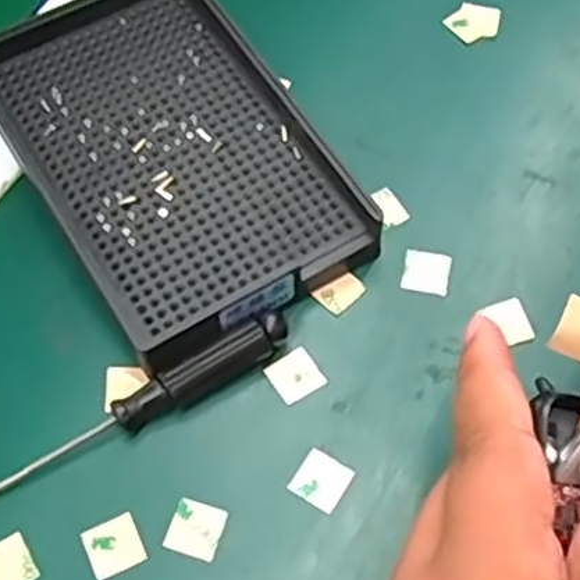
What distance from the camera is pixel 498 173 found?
0.314 m

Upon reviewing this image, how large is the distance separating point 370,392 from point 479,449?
0.258ft

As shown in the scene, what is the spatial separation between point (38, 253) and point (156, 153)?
0.175ft

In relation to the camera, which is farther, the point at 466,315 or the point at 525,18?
the point at 525,18

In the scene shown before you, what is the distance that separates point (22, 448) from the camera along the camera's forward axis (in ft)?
0.882

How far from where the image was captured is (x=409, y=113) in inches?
12.86

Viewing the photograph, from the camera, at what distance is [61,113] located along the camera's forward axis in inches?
12.17

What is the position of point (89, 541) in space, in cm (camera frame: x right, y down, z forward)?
(-6.0, 7.5, 25.5)

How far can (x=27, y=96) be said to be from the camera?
1.023 ft

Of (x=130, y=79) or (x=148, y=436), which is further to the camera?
(x=130, y=79)

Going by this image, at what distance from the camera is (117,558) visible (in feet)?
0.824

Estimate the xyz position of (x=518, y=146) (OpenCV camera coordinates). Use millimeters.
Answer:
(85, -53, 320)

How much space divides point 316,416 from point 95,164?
0.378 feet

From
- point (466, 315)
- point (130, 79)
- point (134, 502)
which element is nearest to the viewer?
point (134, 502)

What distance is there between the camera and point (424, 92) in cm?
33.1

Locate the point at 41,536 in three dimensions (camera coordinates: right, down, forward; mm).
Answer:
(-74, 73, 256)

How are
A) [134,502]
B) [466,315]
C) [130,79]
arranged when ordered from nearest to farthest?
[134,502]
[466,315]
[130,79]

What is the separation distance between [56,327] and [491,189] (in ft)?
0.523

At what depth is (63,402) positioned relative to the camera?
10.86 inches

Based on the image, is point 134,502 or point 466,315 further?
point 466,315

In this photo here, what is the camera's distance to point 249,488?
0.261 m

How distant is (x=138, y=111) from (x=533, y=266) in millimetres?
149

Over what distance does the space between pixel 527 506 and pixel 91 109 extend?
0.679ft
